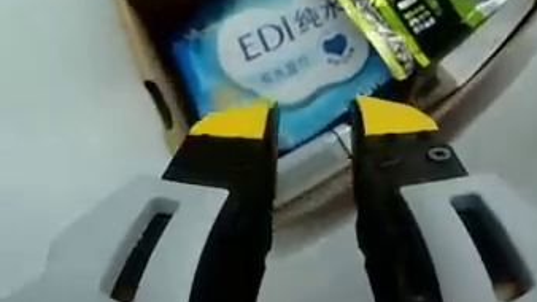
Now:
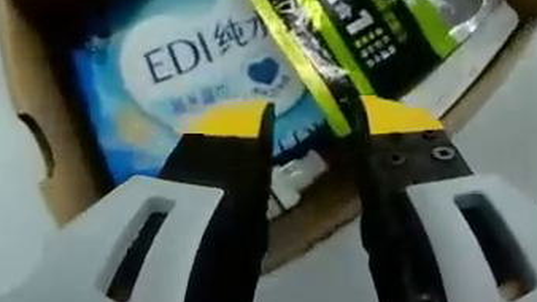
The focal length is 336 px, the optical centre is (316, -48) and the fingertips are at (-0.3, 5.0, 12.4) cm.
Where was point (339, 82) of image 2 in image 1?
[396, 45]
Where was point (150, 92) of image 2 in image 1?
[242, 69]
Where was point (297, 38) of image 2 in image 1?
[365, 14]
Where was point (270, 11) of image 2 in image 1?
out of view
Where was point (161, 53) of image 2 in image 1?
[252, 36]
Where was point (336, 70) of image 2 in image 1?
[393, 36]
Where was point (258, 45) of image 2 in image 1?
[330, 25]
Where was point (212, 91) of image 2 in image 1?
[294, 63]
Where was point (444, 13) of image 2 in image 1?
out of view
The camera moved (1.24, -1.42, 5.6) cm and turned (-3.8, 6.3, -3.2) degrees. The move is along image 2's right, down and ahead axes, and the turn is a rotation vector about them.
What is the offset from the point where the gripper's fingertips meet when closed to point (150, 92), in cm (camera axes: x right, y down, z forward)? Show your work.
Match in image 1: (242, 69)
Lens distortion: too large to triangulate
Estimated depth ≈ 14.8 cm
Right of the camera ≈ -8.6 cm
Down from the camera ≈ 7.3 cm
From the fingertips = (right, down, depth) - fingertips = (-8.6, 7.3, 14.8) - (-0.3, 5.0, 12.4) = (-8.3, 2.3, 2.4) cm
Is that point where the fingertips would close? no
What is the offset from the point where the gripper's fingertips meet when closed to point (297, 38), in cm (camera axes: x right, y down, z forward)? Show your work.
Match in image 1: (365, 14)
Lens distortion: small
Without the rotation = (365, 14) rotated by (3.8, -6.3, 3.2) degrees = (325, -8)
Parallax in y = -8 - 38 = -46 px
Pixels from centre = -8 - (-48) = 40 px
Depth = (focal length · move down - pixels from centre · move ahead) / parallax = (336 · (-1.42) - 40 · 5.6) / (-46) = (-477.12 - 224) / (-46) = -701.12 / (-46) = 15.2 cm
Right of the camera = (x - centre x) · depth / focal length = (297 - 316) · 15.2 / 336 = -0.9 cm
Down from the camera = (y - centre y) · depth / focal length = (38 - (-48)) · 15.2 / 336 = 3.9 cm
From the fingertips = (right, down, depth) - fingertips = (-0.9, 3.9, 15.2) - (-0.3, 5.0, 12.4) = (-0.6, -1.1, 2.8) cm
Is that point where the fingertips would close? no
